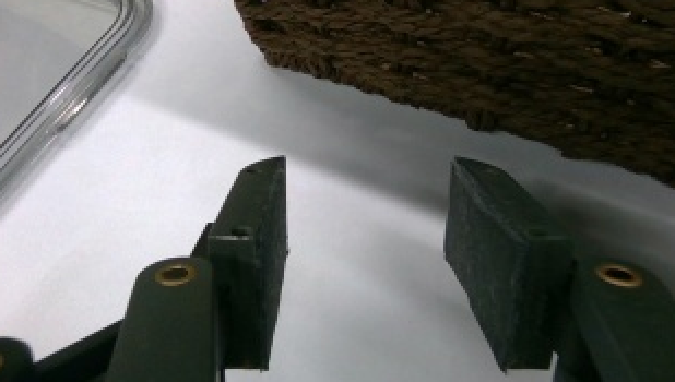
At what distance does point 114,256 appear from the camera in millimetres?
143

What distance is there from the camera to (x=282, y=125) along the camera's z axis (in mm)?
158

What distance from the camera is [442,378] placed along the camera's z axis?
0.115 meters

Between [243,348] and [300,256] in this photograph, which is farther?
[300,256]

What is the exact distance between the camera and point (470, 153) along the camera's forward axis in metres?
0.142

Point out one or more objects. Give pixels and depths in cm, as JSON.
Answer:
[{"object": "dark wicker basket", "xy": [520, 22], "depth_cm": 10.8}]

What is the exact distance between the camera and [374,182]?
143 millimetres

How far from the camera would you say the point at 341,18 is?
13.4cm

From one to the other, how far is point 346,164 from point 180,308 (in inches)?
3.62

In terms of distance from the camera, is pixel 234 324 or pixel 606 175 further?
pixel 606 175

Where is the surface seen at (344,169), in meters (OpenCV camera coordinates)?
(0.002, -0.007, 0.146)

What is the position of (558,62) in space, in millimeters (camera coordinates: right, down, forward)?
(53, -31, 112)

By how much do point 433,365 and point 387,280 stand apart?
0.024 m

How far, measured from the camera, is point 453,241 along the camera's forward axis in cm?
10.0

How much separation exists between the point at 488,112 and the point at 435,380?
7.3 cm

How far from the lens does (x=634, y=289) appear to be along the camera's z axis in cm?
6.5

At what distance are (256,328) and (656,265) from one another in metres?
0.103

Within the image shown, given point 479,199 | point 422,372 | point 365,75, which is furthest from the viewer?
point 365,75
